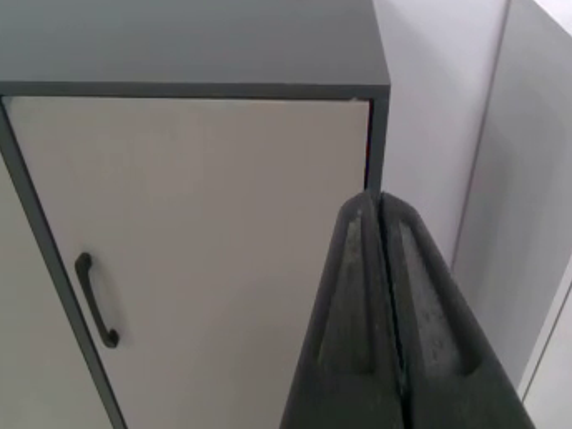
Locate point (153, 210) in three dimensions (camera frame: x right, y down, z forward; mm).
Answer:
(-94, -3, 406)

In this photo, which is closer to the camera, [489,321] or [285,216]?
[285,216]

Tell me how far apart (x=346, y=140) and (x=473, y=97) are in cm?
32.2

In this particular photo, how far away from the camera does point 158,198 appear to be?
0.400 metres

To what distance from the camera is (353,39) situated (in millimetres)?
407

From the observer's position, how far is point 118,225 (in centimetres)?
41.7

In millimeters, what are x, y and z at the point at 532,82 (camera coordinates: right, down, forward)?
(222, -119, 488)

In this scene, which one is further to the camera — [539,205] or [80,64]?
[539,205]

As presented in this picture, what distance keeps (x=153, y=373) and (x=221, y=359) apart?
0.069 m

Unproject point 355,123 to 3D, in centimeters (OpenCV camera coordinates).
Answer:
(4.4, -5.7, 35.1)

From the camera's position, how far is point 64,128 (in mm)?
374

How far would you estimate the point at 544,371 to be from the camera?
1.635 feet

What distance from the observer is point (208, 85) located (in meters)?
0.349

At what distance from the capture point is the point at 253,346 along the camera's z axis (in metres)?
0.491

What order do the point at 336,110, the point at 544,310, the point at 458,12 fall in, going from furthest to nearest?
the point at 458,12 > the point at 544,310 > the point at 336,110

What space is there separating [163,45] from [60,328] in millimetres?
259

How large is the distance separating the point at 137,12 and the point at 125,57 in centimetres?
9.8

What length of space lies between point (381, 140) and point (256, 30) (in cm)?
13.9

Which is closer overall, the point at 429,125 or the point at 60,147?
the point at 60,147

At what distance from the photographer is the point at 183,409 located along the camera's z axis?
560mm

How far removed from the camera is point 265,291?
44.8 centimetres

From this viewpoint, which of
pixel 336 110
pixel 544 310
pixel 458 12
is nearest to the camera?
pixel 336 110

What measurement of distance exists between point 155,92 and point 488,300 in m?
0.437
